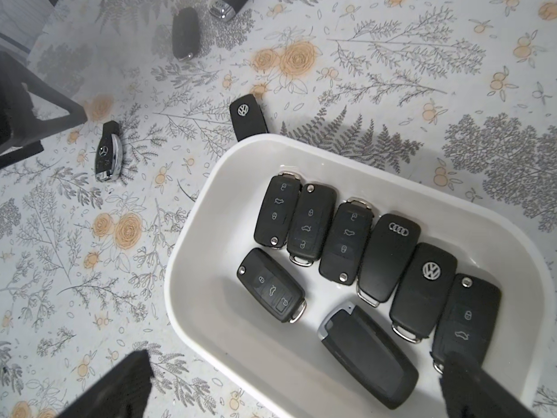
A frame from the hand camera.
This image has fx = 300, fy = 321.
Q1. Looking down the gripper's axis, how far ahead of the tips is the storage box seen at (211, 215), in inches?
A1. 6.7 inches

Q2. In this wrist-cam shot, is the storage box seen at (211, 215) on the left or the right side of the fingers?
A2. Left

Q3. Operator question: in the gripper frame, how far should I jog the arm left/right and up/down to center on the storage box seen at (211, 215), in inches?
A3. 3.0 inches to the left, then 1.8 inches down

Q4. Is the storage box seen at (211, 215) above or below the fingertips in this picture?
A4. Above

